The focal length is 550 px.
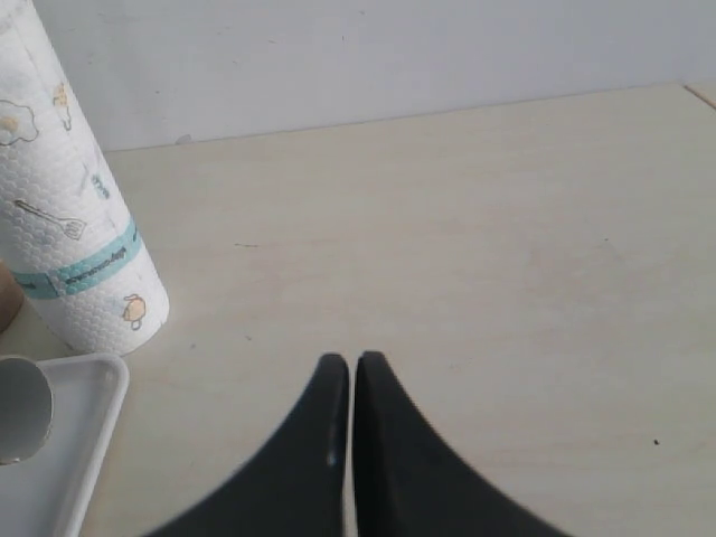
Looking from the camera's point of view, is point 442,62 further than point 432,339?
Yes

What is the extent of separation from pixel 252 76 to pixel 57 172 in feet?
1.19

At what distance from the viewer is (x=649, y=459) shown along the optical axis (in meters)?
0.29

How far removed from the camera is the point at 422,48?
24.57 inches

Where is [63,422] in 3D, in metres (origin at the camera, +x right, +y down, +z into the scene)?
(-0.186, 0.112, 0.353)

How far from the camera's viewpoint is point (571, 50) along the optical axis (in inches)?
24.70

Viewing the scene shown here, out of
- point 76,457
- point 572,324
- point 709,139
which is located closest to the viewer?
point 76,457

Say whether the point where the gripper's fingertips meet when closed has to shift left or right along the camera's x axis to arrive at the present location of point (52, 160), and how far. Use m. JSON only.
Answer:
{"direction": "left", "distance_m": 0.172}

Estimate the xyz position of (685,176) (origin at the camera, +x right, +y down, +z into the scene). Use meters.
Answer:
(0.292, -0.061, 0.494)

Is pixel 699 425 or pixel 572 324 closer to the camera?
pixel 699 425

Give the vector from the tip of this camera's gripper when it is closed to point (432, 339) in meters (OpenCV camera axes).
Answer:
(0.052, 0.032, 0.251)

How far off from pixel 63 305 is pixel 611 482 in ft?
1.11

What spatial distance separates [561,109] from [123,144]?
1.746 feet

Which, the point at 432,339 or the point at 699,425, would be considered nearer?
the point at 699,425

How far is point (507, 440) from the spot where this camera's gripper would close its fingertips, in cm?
21.6

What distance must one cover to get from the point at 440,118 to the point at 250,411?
445 millimetres

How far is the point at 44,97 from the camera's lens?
30.6cm

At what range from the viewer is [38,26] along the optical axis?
0.30 metres

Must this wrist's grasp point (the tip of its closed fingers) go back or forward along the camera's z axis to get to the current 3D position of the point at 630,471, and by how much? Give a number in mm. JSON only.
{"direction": "forward", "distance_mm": 162}

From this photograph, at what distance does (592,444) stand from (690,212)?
250 mm

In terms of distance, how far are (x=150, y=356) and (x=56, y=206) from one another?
0.13m

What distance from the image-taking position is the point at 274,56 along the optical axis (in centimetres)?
62.9

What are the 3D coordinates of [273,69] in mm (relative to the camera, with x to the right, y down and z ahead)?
(-95, -202, 639)

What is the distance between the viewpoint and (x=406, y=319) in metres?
0.39

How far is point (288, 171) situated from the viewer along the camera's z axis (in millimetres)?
599

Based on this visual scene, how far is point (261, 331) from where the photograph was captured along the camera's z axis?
39.9 cm

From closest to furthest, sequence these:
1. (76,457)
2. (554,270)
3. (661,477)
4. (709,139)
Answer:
1. (661,477)
2. (76,457)
3. (554,270)
4. (709,139)
